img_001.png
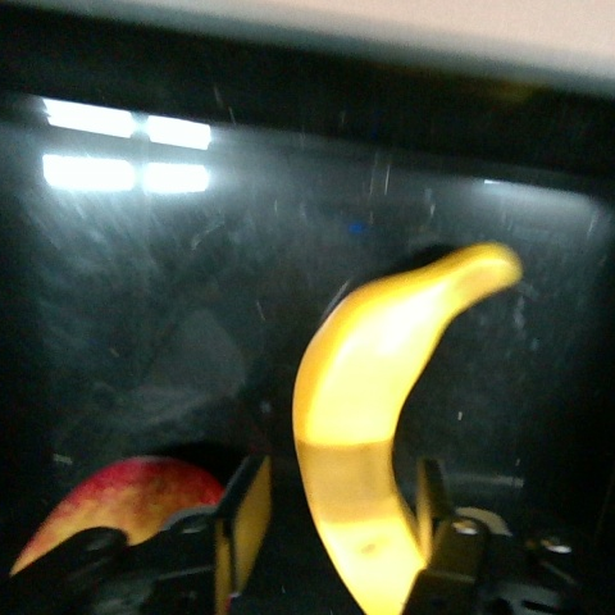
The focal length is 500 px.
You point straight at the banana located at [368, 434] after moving 0.9 cm right and 1.9 cm up.
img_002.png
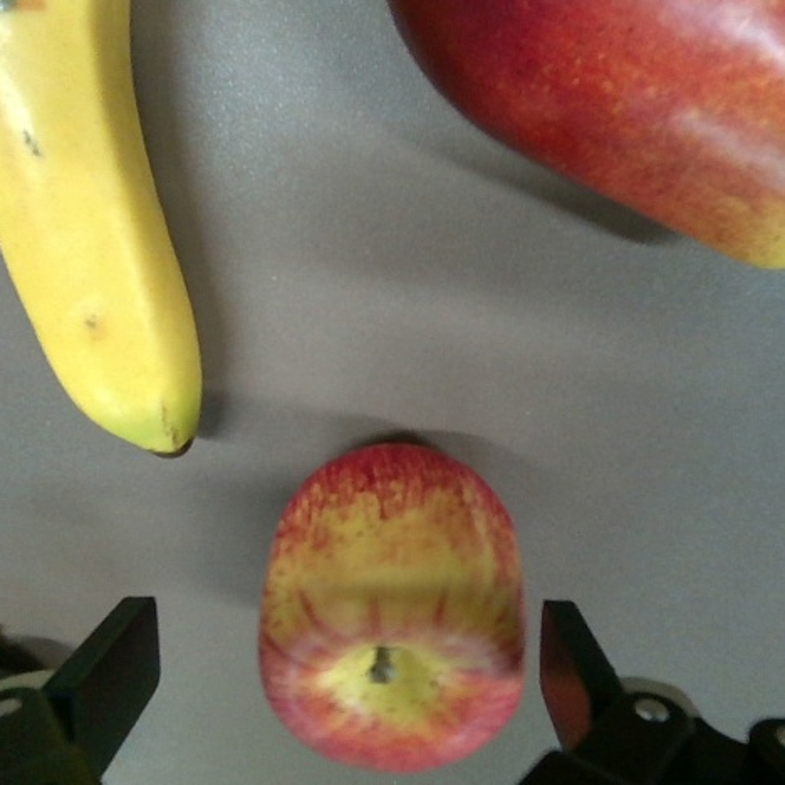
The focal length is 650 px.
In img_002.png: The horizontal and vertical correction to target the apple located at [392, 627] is 1.1 cm right and 1.4 cm up.
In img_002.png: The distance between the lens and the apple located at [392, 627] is 13.6 cm.
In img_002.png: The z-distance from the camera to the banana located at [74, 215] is 13.9 cm.
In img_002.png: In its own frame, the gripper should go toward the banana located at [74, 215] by 5.7 cm left and 10.2 cm up.
